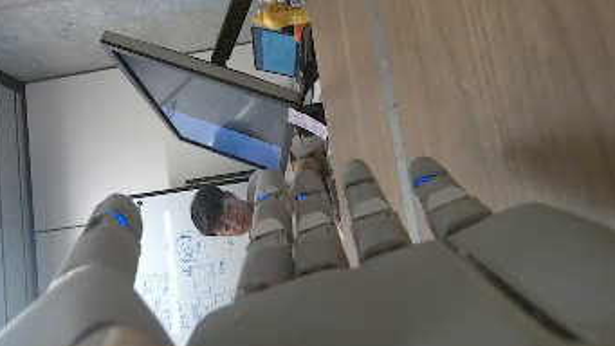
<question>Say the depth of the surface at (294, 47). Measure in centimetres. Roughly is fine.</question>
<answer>roughly 177 centimetres</answer>
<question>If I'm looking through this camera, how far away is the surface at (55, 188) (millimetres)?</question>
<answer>roughly 2168 millimetres</answer>
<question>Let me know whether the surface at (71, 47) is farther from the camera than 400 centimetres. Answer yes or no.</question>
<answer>no</answer>
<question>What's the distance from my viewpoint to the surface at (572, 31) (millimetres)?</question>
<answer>roughly 144 millimetres</answer>
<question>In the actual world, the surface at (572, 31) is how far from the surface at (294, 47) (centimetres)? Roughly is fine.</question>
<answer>roughly 170 centimetres</answer>
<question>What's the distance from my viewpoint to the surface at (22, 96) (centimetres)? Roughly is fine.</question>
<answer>roughly 216 centimetres</answer>
